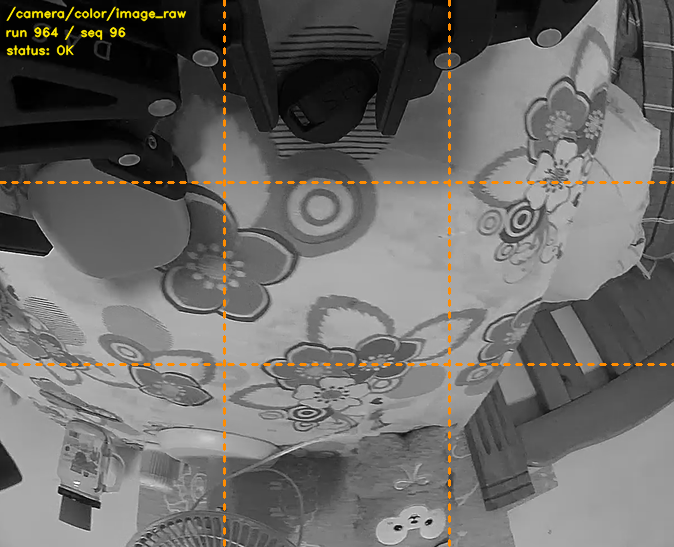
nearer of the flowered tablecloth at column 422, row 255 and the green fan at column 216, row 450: flowered tablecloth
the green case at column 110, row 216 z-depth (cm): 13
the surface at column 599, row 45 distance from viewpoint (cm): 10
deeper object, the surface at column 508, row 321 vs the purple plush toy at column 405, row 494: purple plush toy at column 405, row 494
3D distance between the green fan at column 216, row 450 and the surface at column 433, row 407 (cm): 26
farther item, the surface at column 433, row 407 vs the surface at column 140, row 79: surface at column 433, row 407
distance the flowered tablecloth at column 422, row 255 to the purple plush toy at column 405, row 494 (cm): 34
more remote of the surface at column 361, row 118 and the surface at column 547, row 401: surface at column 547, row 401
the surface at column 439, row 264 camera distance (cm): 19
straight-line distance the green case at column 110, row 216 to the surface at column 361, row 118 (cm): 12
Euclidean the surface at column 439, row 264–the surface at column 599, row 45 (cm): 15
